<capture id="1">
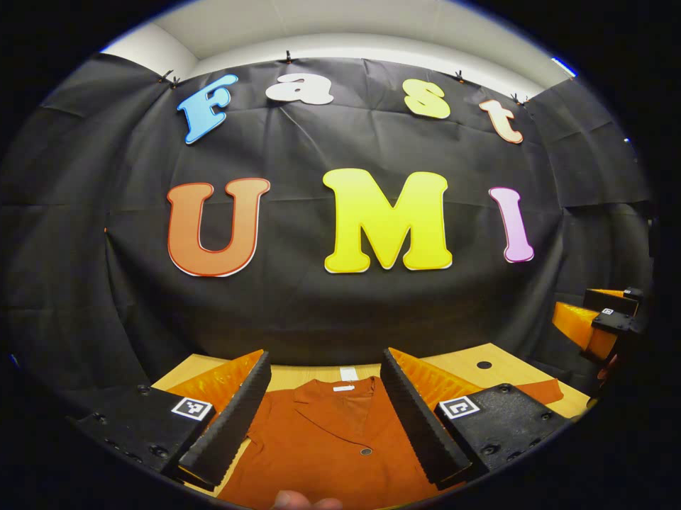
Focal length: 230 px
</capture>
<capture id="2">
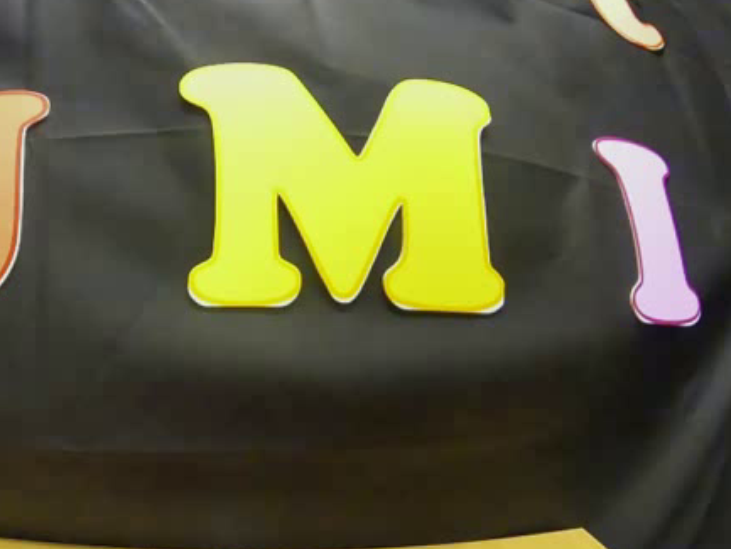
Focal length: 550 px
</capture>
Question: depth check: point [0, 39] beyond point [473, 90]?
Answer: no

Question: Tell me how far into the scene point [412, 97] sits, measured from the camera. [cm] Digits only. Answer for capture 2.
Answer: 63.2

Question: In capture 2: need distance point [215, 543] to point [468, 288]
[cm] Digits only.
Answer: 47.8

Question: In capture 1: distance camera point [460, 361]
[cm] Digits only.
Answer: 59.1

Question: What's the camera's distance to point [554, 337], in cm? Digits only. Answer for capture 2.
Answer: 68.3

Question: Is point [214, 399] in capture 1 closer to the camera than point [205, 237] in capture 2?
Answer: yes

